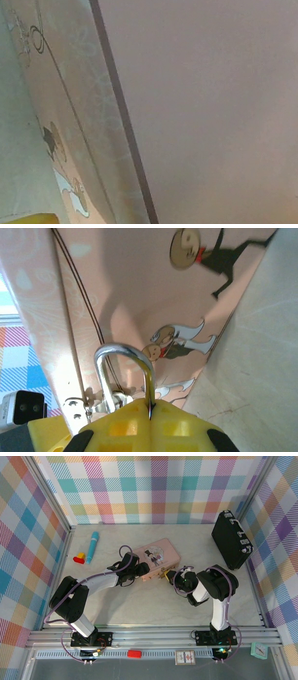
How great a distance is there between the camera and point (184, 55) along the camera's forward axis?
7.2 centimetres

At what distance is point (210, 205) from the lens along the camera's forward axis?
0.075 m

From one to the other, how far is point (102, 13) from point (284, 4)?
0.140 ft

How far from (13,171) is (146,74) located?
0.091 metres

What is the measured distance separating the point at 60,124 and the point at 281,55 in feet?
0.202

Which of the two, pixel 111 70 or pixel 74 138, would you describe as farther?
pixel 74 138

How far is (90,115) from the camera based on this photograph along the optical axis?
0.250ft

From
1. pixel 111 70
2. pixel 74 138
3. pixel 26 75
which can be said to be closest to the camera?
pixel 111 70

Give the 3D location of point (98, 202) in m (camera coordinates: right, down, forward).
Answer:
(-0.012, 0.022, 0.096)

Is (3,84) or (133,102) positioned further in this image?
(3,84)

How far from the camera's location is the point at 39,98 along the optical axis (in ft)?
0.419

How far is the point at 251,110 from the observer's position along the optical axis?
79 millimetres

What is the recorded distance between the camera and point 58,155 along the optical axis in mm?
128

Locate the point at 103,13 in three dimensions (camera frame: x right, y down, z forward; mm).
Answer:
(-8, -17, 65)

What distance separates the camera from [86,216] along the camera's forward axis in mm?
117

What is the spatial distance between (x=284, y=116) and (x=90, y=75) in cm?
4.4

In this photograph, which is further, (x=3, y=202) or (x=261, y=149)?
(x=3, y=202)

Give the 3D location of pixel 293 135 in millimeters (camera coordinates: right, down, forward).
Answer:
(33, 5, 85)

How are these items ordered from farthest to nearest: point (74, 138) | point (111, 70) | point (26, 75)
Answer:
point (26, 75), point (74, 138), point (111, 70)

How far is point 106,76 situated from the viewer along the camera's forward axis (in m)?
0.066

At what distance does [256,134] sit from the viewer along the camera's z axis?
0.080m

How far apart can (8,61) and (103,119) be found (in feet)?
0.272

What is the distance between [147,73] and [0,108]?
0.086 m
